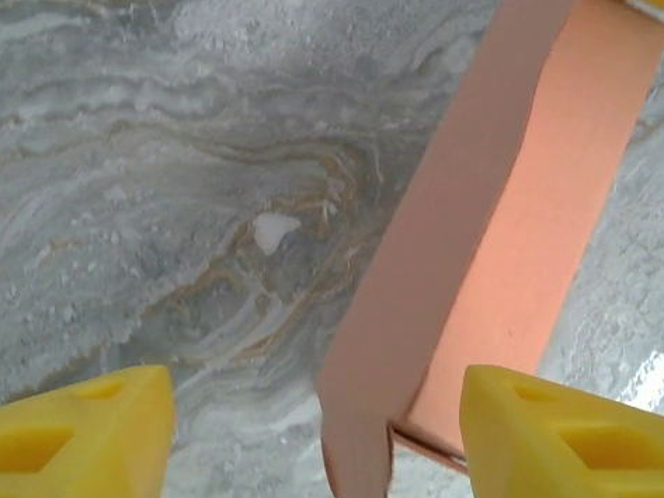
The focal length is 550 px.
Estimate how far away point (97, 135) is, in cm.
26.7
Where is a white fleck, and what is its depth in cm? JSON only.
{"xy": [271, 226], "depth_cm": 25.5}
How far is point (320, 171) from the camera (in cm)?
26.4
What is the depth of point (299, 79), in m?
0.279
